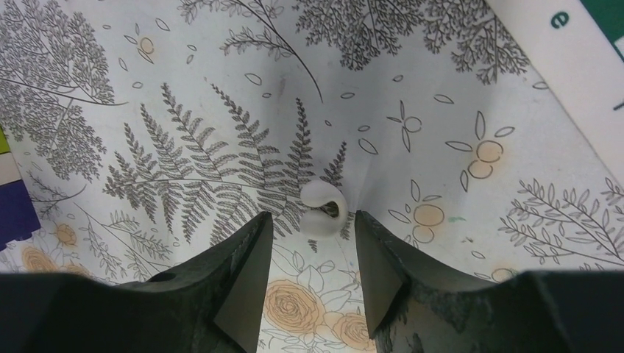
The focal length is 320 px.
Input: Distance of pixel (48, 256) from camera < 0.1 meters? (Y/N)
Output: N.
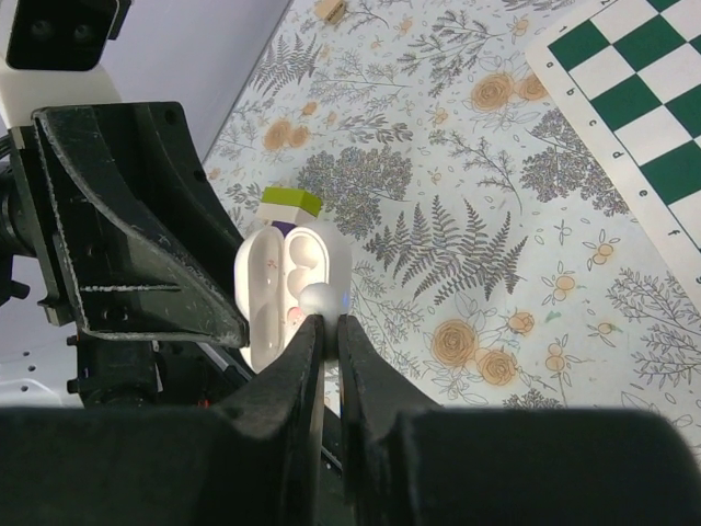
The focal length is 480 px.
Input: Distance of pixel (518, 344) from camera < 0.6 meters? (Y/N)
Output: Y.
